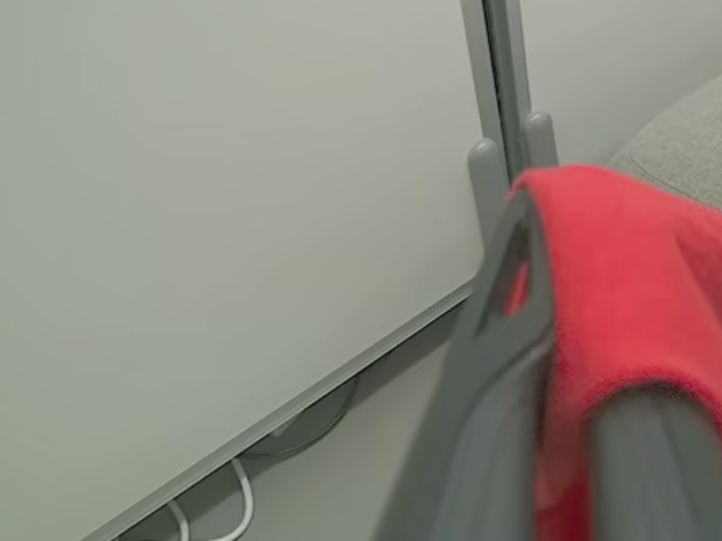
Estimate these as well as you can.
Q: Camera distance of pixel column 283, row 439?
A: From where the picture was taken, pixel column 283, row 439 is about 35.8 inches away.
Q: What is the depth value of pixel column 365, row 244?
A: The depth at pixel column 365, row 244 is 32.1 inches.
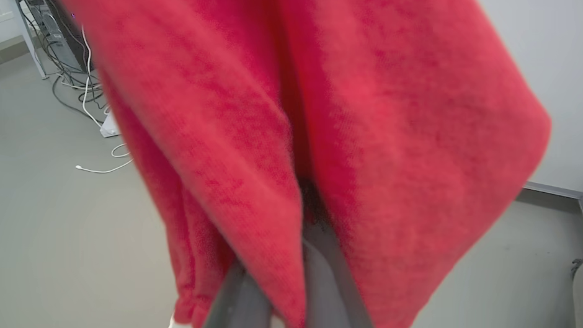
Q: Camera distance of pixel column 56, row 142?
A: From where the picture was taken, pixel column 56, row 142 is about 44.1 inches away.
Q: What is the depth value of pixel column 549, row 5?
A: The depth at pixel column 549, row 5 is 17.6 inches.
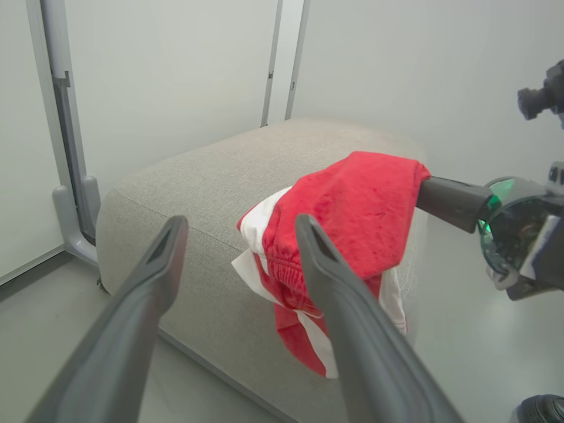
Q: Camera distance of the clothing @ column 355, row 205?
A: From where the picture was taken, the clothing @ column 355, row 205 is about 6.6 inches away.
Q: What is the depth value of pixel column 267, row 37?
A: The depth at pixel column 267, row 37 is 49.1 inches.
